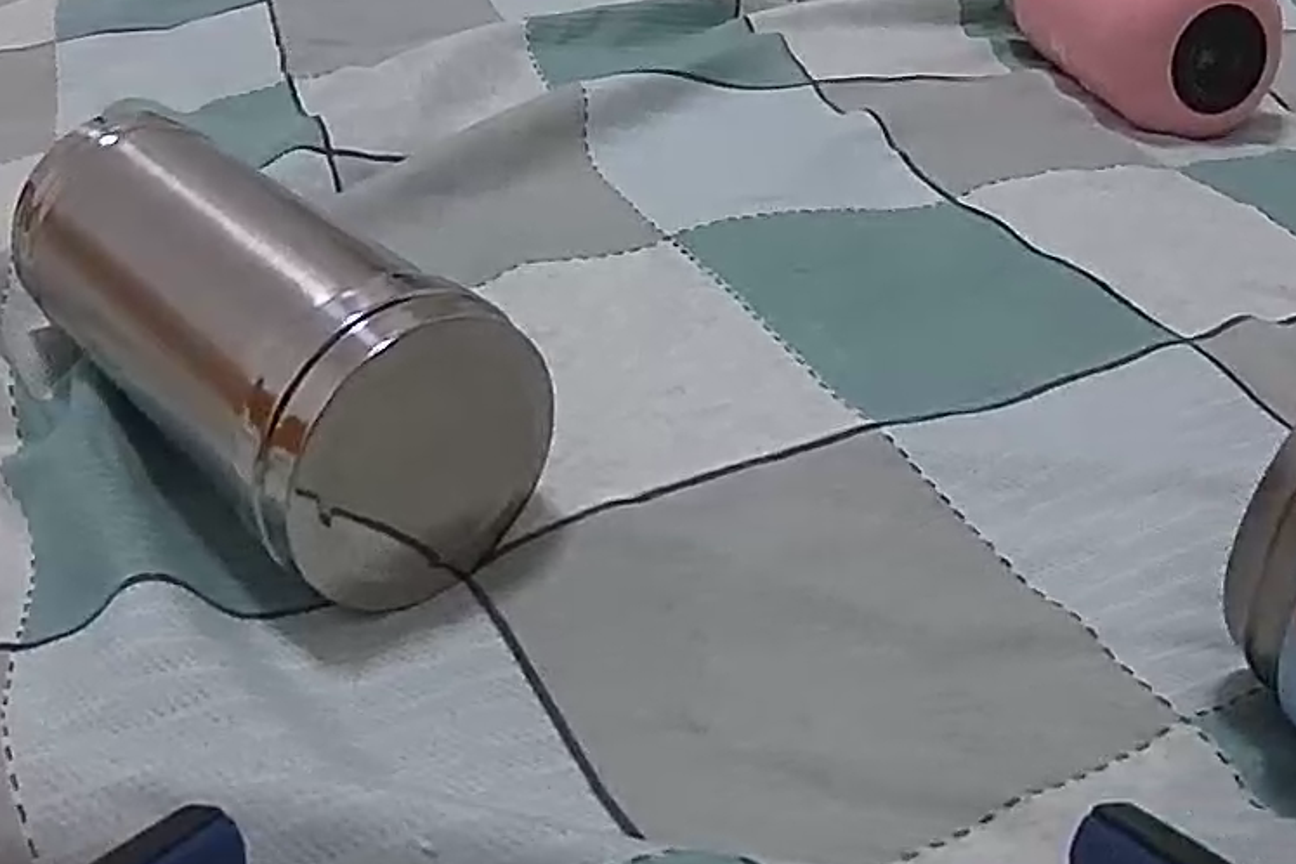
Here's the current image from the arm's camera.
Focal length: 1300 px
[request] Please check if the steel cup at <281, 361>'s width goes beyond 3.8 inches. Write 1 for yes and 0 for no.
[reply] 0
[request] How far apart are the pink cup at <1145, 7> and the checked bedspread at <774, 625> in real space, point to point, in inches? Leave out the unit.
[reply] 12.3
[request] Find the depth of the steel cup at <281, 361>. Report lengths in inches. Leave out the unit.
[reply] 8.9
